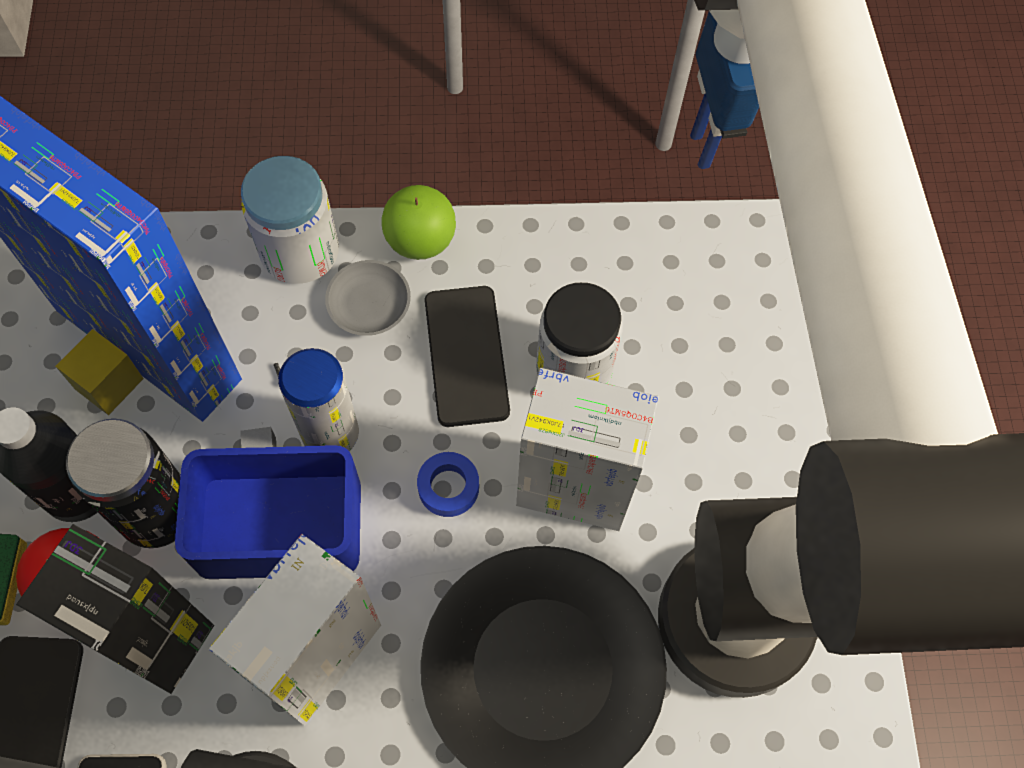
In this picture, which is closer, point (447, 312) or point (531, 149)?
point (447, 312)

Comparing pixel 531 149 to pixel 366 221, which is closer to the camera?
pixel 366 221

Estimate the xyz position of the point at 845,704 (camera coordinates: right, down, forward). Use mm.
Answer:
(283, 272, 979)

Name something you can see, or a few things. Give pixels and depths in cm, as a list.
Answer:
- bottle [41,461]: 92.2 cm
- phone [466,356]: 109.2 cm

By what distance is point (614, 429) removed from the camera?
0.887m

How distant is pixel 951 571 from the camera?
50.2 cm

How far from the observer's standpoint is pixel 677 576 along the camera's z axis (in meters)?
0.985

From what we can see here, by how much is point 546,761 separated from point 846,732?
0.835 ft

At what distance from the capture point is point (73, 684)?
0.967 metres

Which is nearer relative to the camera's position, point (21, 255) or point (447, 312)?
point (21, 255)

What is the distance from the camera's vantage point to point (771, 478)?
3.471ft

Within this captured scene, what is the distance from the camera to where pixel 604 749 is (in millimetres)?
950

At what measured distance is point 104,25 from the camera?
207.7 cm

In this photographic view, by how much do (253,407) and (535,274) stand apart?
0.300m

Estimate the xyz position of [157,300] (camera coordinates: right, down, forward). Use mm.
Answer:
(-270, -64, 880)

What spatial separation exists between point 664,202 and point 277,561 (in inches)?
20.72

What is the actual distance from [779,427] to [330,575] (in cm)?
46.1

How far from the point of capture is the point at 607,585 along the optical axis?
1.002m
